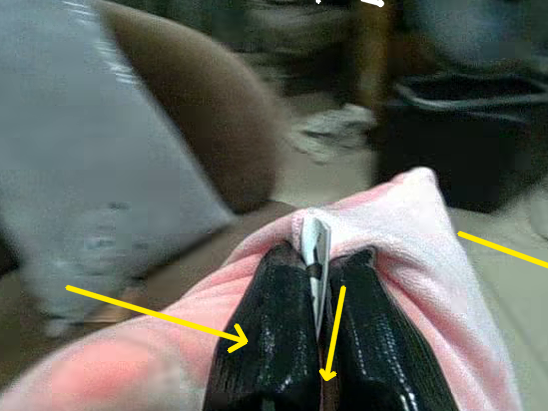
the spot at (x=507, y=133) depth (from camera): 111.1 cm
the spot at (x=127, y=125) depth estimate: 50.8 cm
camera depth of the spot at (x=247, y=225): 65.6 cm
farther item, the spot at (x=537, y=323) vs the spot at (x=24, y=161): the spot at (x=537, y=323)
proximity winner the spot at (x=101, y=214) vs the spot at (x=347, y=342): the spot at (x=347, y=342)
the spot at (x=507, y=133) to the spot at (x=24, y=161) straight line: 113.7 cm
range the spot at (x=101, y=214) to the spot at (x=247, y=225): 24.2 cm
